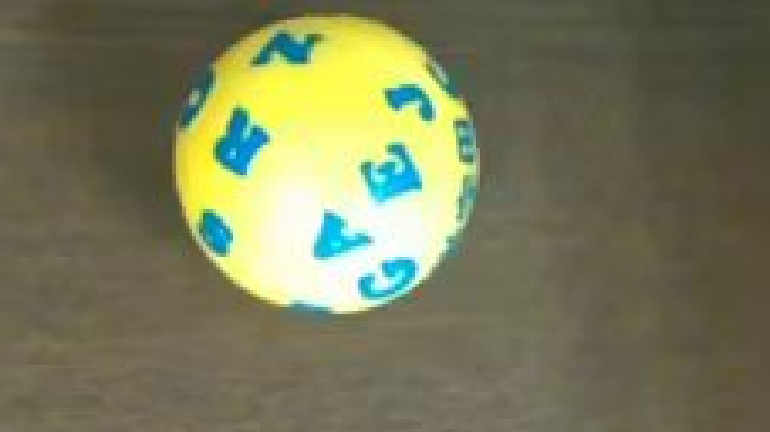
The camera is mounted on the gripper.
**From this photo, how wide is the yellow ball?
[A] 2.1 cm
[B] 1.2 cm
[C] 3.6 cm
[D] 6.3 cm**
[D]

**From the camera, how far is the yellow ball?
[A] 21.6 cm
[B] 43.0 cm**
[A]

